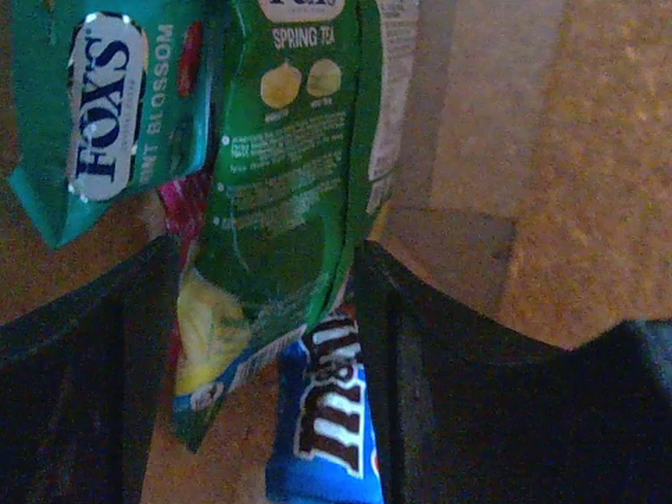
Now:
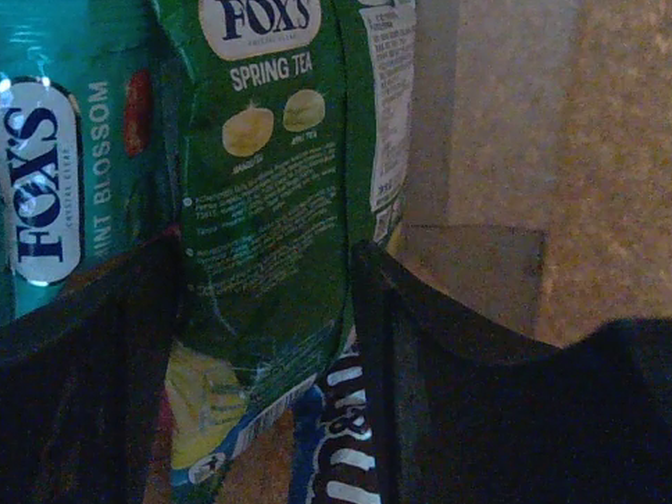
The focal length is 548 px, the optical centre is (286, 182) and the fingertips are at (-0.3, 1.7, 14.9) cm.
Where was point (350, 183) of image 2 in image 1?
[354, 151]
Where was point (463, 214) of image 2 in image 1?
[444, 199]
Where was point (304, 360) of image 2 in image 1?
[299, 308]
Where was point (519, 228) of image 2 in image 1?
[493, 215]
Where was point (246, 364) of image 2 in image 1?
[252, 300]
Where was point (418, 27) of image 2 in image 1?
[420, 22]
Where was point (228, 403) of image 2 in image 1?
[232, 335]
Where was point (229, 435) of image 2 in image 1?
[230, 367]
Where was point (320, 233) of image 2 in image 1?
[325, 192]
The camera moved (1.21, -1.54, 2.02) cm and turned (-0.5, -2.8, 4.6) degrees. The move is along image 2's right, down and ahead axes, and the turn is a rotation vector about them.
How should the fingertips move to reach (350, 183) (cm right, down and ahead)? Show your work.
In image 1: (354, 151)
Lens distortion: small
With the camera's turn undone = (354, 151) rotated by (0.5, 2.8, -4.6) degrees = (378, 139)
Shift in y = 139 - 183 = -44 px
Pixels from centre = 139 - 182 = -43 px
Depth = (focal length * move down - pixels from centre * move ahead) / shift = (548 * (-1.54) - (-43) * 2.02) / (-44) = (-843.92 - (-86.86)) / (-44) = -757.06 / (-44) = 17.2 cm
Right of the camera = (x - centre x) * depth / focal length = (350 - 286) * 17.2 / 548 = 2.0 cm
Down from the camera = (y - centre y) * depth / focal length = (183 - 182) * 17.2 / 548 = 0.0 cm
Offset = (right, down, depth) - fingertips = (2.0, 0.0, 17.2) - (-0.3, 1.7, 14.9) = (2.3, -1.7, 2.3) cm
Between the fingers? no
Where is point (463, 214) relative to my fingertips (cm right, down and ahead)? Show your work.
In image 1: (444, 199)
Lens distortion: small
With the camera's turn undone = (444, 199) rotated by (0.5, 2.8, -4.6) degrees = (474, 180)
Shift in y = 180 - 214 = -34 px
Pixels from centre = 180 - 182 = -2 px
Depth = (focal length * move down - pixels from centre * move ahead) / shift = (548 * (-1.54) - (-2) * 2.02) / (-34) = (-843.92 - (-4.04)) / (-34) = -839.88 / (-34) = 24.7 cm
Right of the camera = (x - centre x) * depth / focal length = (463 - 286) * 24.7 / 548 = 8.0 cm
Down from the camera = (y - centre y) * depth / focal length = (214 - 182) * 24.7 / 548 = 1.4 cm
Offset = (right, down, depth) - fingertips = (8.0, 1.4, 24.7) - (-0.3, 1.7, 14.9) = (8.3, -0.3, 9.8) cm
Between the fingers? no
